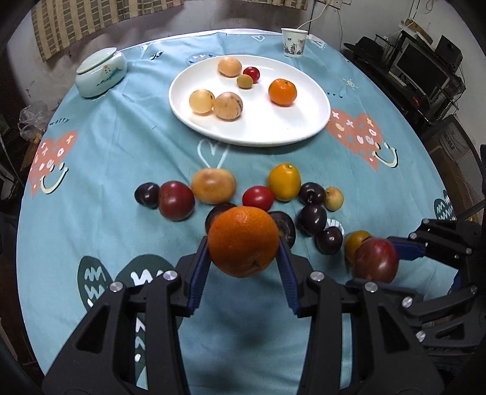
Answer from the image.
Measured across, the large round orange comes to 1.6 inches.
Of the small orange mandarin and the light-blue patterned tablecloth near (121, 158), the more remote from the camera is the small orange mandarin.
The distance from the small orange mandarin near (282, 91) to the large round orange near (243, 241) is 9.6 inches.
